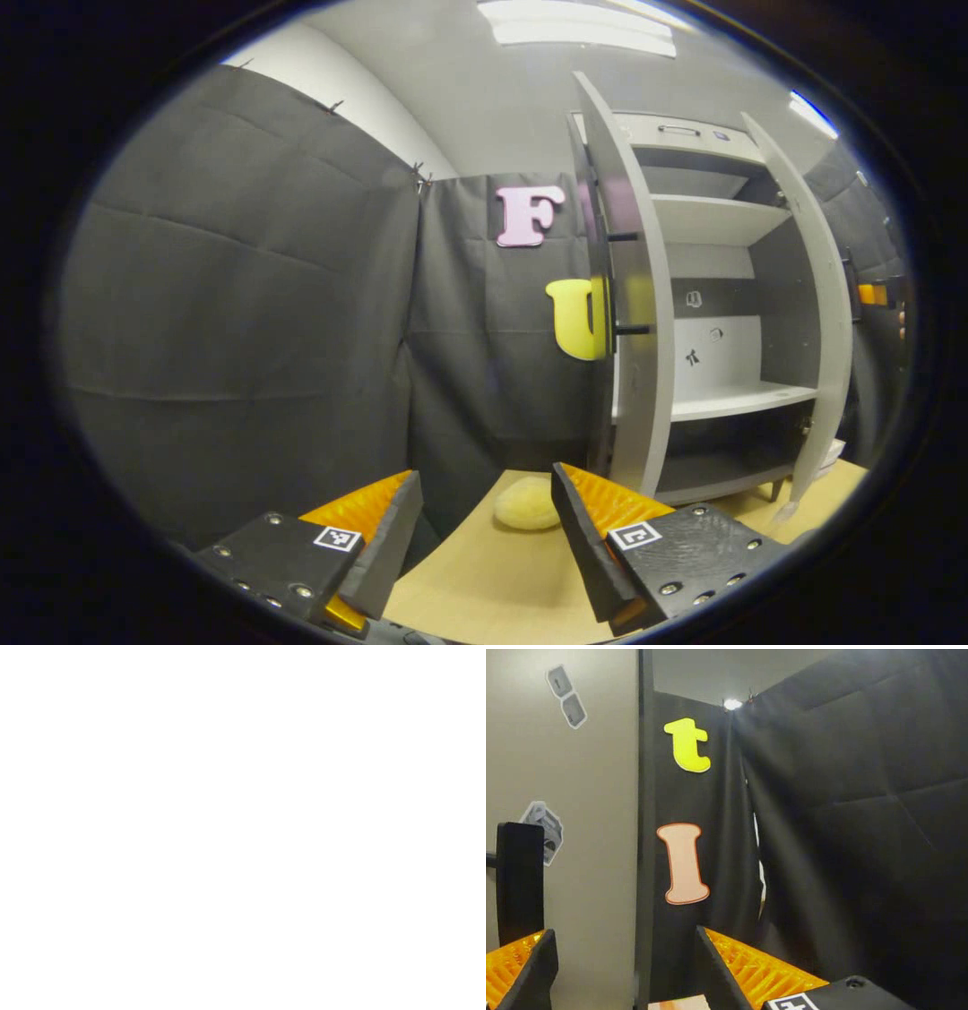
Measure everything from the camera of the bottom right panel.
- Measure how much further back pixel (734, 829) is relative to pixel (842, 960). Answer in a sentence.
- Pixel (734, 829) sits deeper in the scene than pixel (842, 960), by 29.1 centimetres.
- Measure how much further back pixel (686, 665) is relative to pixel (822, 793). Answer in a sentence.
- Pixel (686, 665) sits deeper in the scene than pixel (822, 793), by 21.4 centimetres.
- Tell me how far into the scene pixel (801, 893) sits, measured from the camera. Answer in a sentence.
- The depth of pixel (801, 893) is 95.3 centimetres.
